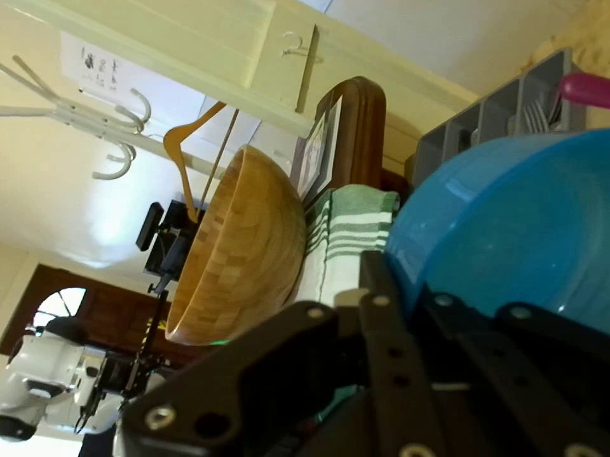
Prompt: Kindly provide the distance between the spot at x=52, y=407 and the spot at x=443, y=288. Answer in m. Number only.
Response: 1.40

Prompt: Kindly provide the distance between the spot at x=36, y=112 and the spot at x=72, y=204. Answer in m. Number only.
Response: 2.90

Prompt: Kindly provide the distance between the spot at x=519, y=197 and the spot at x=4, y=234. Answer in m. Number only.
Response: 5.19

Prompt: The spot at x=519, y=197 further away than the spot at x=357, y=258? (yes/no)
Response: No

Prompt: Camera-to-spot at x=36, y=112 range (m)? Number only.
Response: 1.25

